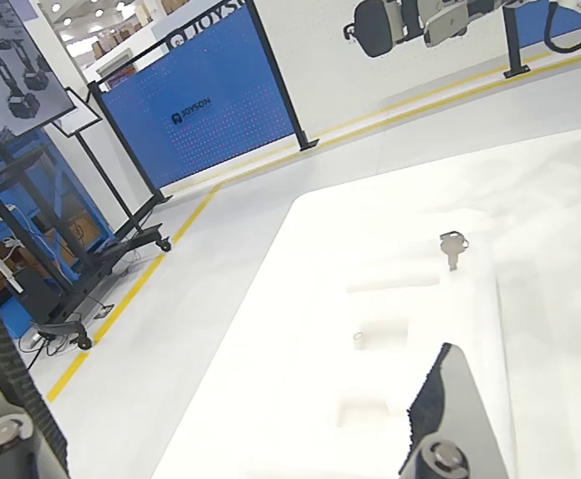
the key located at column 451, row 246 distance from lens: 1.5 feet
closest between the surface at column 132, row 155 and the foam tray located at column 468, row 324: the foam tray located at column 468, row 324
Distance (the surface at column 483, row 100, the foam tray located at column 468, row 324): 9.0 feet
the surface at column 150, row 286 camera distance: 7.7 feet
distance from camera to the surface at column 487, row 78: 9.9 feet
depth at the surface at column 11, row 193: 7.6 feet
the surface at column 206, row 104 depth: 11.2 feet
